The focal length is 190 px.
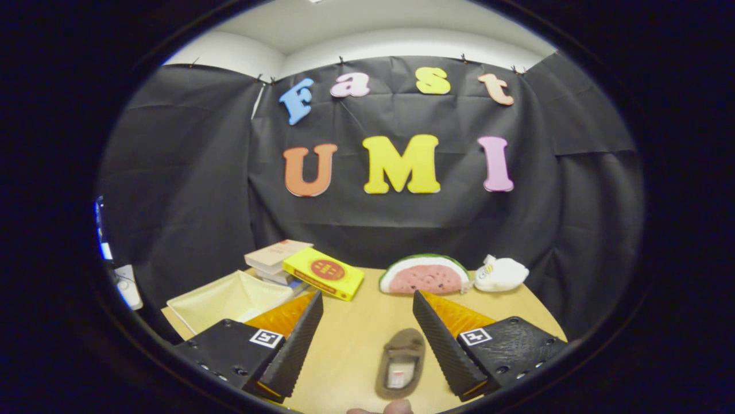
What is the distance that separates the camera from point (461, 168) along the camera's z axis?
760 millimetres

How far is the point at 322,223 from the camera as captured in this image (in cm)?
92.4

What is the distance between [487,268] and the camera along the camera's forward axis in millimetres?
511

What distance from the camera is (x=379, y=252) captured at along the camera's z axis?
2.862ft

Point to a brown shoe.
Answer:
[401,363]

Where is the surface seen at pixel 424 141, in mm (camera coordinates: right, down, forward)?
(238, -365, 785)

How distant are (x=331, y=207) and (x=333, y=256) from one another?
0.293 m

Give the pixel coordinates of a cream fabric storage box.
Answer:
(229, 299)

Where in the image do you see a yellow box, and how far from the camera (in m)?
(324, 273), 0.562 m

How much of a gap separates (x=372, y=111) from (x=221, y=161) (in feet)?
3.071

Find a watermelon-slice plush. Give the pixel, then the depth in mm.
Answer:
(425, 275), 525 mm

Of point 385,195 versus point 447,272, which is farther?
point 385,195

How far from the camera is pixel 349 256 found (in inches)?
35.71

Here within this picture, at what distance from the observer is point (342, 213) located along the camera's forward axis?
89.9cm

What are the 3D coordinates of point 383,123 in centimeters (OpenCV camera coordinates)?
(5.1, -48.0, 81.6)

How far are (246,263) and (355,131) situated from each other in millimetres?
1107

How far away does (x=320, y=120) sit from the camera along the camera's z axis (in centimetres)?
90.2

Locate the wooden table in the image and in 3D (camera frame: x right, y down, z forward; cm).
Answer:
(355, 339), at (-4.0, 34.9, 32.7)

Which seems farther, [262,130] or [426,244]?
[262,130]

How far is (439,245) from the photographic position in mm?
814

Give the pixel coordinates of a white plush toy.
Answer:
[501, 273]

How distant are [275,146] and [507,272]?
4.382 ft

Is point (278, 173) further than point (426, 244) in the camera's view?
Yes
